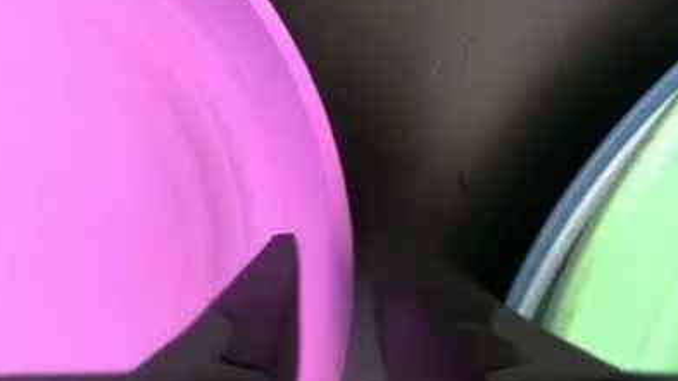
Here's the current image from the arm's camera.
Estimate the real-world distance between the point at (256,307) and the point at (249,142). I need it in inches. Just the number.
1.9
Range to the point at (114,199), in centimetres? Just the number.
11.7
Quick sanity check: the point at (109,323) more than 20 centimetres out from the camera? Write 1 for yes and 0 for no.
0
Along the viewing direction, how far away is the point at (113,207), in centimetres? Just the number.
11.7
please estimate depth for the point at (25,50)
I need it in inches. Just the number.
4.4
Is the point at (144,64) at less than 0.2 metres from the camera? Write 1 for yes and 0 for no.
1
